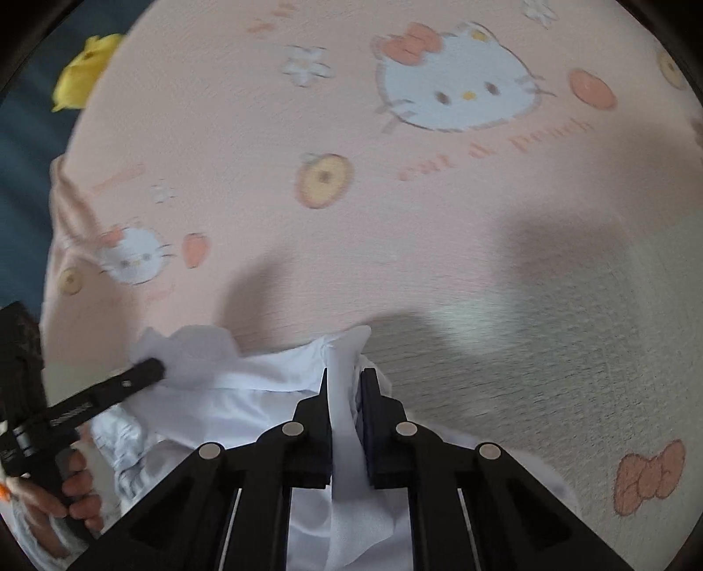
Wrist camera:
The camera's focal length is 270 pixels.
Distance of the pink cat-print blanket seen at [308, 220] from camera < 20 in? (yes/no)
Yes.
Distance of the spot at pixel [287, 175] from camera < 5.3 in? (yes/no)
No.
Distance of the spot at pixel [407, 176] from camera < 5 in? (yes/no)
No.
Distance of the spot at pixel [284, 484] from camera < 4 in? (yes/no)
Yes.
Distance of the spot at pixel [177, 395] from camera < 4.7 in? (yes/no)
No.
